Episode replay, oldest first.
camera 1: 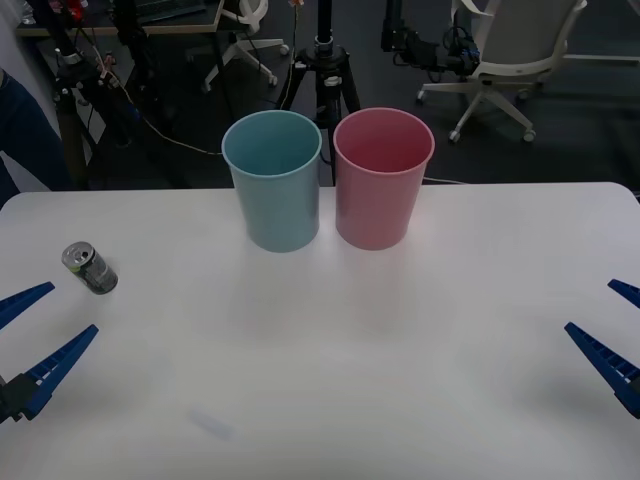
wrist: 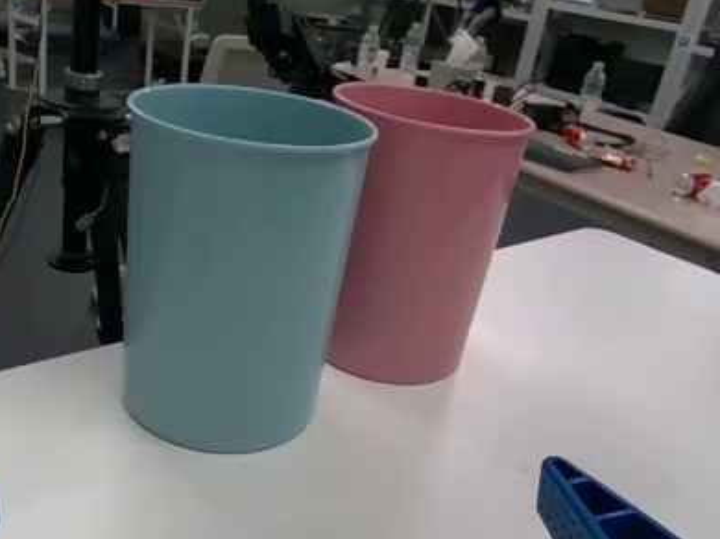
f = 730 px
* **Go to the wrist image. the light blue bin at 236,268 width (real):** 14.4cm
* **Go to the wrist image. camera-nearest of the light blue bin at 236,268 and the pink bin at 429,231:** the light blue bin
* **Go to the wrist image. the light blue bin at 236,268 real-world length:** 26.8cm
